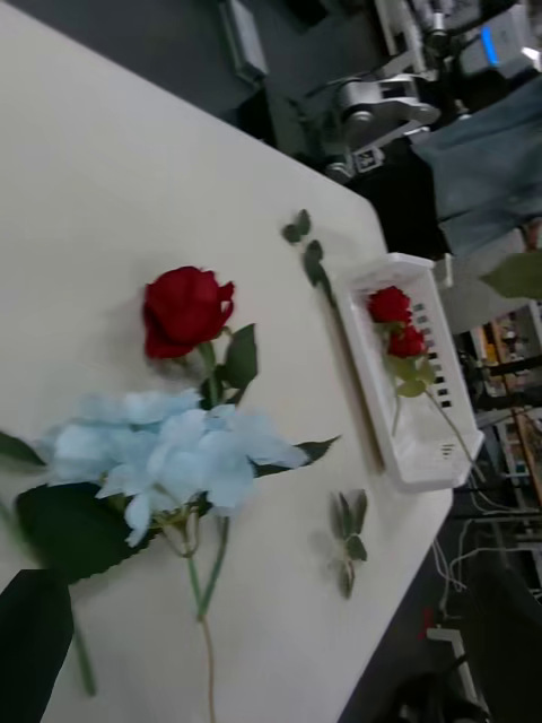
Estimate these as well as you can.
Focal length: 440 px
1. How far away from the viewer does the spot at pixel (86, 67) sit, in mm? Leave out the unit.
408
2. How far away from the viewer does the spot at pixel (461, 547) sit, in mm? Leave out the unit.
3221
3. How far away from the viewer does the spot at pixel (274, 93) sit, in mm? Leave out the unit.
2145
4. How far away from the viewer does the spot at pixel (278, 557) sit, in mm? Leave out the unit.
461
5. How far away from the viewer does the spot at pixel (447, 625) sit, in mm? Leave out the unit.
2640
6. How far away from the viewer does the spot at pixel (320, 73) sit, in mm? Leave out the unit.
3331
